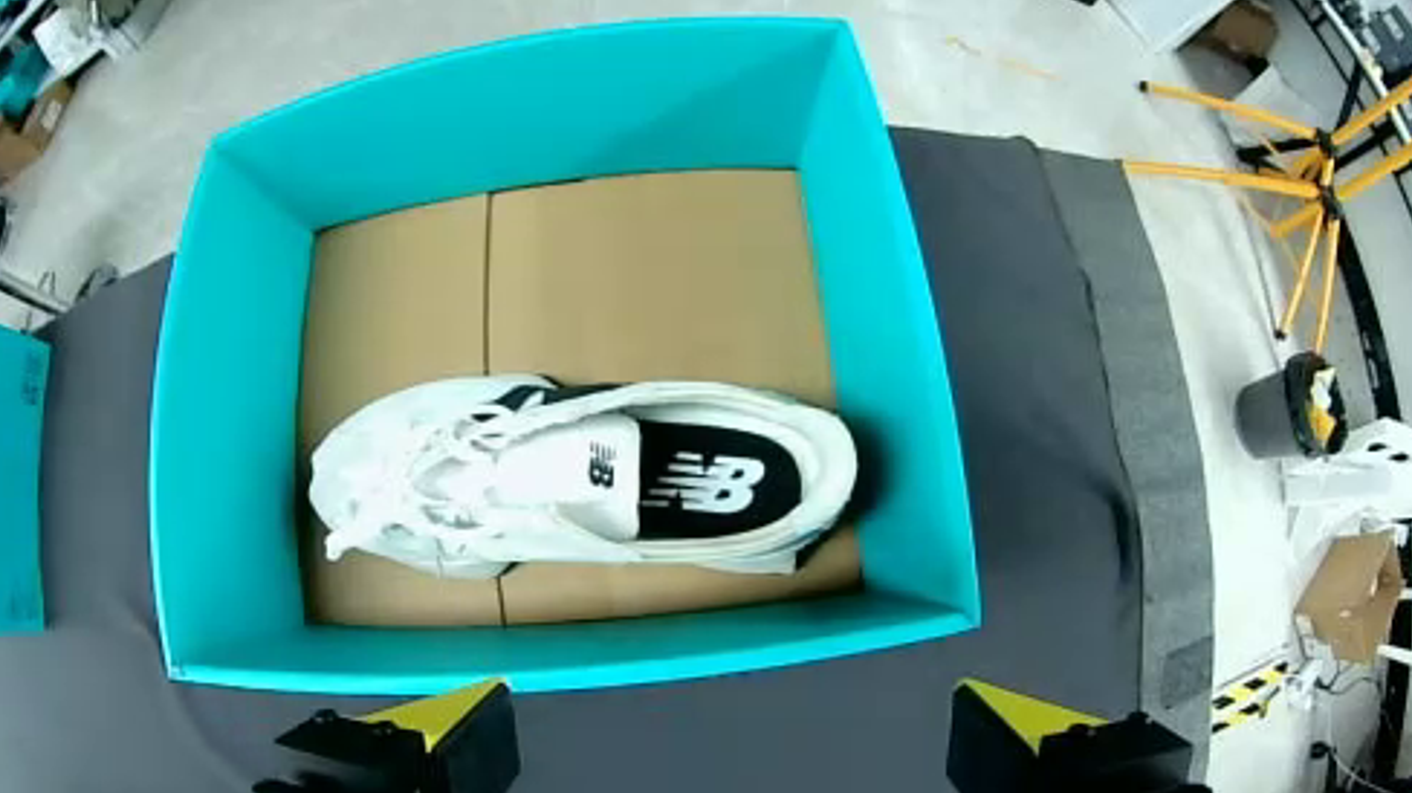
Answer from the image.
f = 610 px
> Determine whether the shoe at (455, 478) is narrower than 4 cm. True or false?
False.
